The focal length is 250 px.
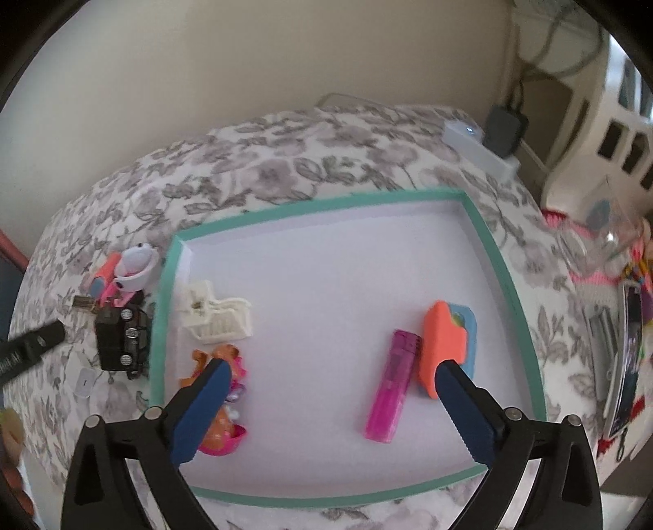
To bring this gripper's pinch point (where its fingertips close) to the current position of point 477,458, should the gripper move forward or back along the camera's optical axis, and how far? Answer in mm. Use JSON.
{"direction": "back", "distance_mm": 70}

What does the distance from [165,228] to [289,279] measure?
18.0 cm

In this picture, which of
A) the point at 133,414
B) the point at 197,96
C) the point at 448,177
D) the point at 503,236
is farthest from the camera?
the point at 197,96

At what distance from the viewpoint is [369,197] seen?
0.21 metres

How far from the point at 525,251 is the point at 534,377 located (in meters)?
0.14

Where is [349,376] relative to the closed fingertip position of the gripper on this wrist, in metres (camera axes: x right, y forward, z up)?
(0.012, 0.044, -0.028)

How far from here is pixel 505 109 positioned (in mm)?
185

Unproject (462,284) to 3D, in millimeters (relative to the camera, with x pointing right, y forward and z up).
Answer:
(114, 197, 2)

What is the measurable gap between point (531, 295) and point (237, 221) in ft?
0.96

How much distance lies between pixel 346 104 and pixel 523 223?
1.161 ft

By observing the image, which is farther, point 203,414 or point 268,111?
point 268,111

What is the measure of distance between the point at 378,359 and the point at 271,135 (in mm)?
355

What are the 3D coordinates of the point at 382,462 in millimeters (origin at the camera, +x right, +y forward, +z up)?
(36, 142, -124)

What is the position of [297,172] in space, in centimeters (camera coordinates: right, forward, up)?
(-4.0, 27.9, 13.8)

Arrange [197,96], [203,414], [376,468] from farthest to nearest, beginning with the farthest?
[197,96] → [376,468] → [203,414]

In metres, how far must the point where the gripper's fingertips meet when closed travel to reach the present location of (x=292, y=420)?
0.07

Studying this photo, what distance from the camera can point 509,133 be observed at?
0.662 ft

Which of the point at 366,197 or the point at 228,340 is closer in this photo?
the point at 228,340

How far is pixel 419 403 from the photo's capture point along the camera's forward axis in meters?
0.16

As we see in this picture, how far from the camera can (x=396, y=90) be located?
1.190 ft

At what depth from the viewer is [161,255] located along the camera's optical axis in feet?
0.81

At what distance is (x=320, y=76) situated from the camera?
0.34 metres

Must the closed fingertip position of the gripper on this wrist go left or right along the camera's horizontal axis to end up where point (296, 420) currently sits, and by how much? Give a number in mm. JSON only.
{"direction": "left", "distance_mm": 26}

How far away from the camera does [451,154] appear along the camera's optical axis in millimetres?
283

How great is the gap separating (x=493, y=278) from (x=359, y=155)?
216 millimetres

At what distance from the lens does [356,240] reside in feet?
0.74

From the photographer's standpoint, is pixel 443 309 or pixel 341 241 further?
pixel 341 241
